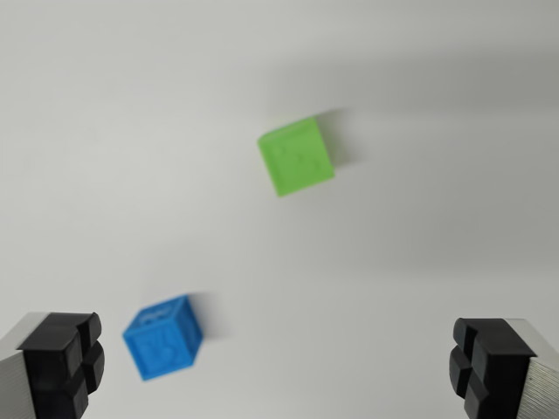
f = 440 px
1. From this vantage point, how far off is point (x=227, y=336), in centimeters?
47.8 cm
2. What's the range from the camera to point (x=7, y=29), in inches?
16.1 in
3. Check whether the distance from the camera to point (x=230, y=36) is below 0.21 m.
No
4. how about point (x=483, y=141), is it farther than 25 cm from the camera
Yes
